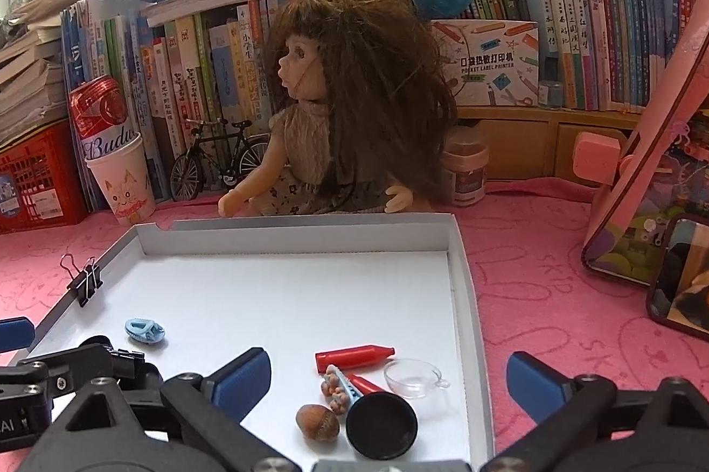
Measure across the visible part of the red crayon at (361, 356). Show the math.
Real size ~ 4.6 cm
Endpoints: (316, 364), (394, 351)
Size in pixels = sqrt((394 - 316)**2 + (364 - 351)**2) = 79 px
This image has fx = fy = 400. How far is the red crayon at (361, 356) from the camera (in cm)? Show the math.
Depth = focal length * real size / size in pixels = 400 * 4.6 / 79 = 23.3 cm
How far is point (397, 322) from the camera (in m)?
0.263
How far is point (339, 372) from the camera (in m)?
0.211
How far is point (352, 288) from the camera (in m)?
0.295
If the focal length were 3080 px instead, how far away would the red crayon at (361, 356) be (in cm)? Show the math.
Depth = focal length * real size / size in pixels = 3080 * 4.6 / 79 = 179.3 cm
